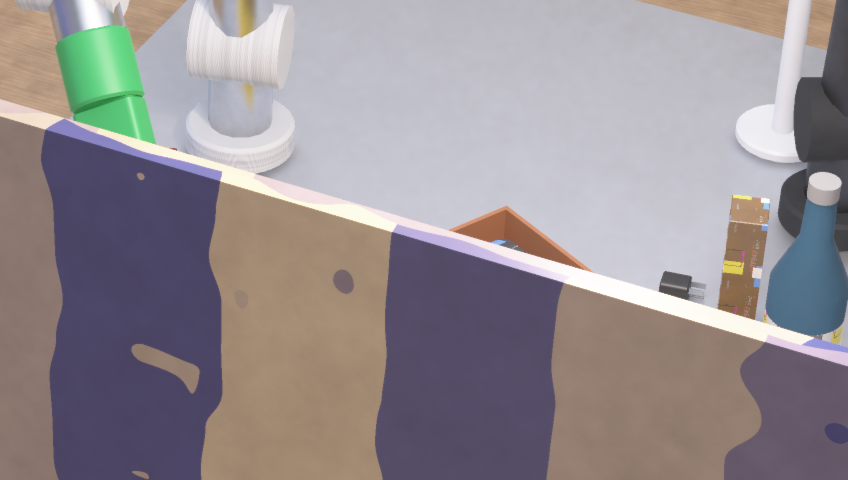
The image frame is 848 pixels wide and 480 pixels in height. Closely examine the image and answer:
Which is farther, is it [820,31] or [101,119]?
[820,31]

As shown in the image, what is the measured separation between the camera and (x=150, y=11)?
16.322 ft

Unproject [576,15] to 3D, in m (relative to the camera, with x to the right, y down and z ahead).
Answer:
(0.182, -0.269, 3.463)

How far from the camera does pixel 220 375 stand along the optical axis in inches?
87.86

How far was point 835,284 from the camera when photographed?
8.897ft

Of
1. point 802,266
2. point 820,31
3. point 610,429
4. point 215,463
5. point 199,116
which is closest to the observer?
point 610,429

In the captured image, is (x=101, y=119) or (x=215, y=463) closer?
(x=215, y=463)

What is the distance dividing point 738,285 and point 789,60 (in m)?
0.47

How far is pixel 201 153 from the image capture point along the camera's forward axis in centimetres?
315.9

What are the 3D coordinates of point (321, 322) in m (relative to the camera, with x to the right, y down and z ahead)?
(-0.076, 0.062, 2.159)

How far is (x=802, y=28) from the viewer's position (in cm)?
316.9

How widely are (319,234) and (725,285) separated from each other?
79.1 cm

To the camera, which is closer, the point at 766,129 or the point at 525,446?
the point at 525,446

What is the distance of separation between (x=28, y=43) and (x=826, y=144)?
84.92 inches

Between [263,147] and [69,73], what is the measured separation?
1.258ft

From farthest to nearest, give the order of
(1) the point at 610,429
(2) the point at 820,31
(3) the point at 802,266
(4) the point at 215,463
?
(2) the point at 820,31
(3) the point at 802,266
(4) the point at 215,463
(1) the point at 610,429

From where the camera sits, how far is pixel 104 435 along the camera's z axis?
2321mm

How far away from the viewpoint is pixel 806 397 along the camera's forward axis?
6.593 ft

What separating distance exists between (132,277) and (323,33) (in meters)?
1.23

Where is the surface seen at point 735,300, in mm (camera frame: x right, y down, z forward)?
(303, 59, 2819)

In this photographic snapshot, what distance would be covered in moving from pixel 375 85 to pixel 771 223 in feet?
1.63

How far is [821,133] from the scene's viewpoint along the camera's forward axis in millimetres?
3021

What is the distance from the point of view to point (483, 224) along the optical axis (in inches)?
117.82
